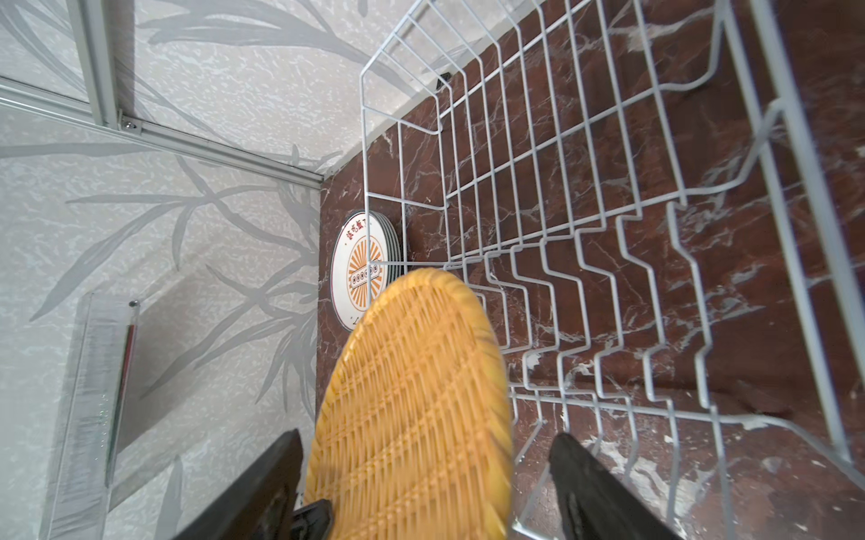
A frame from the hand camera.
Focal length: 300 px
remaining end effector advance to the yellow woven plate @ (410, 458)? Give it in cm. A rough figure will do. 3 cm
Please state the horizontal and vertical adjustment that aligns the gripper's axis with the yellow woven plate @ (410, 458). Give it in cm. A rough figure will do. 1 cm to the left / 5 cm down
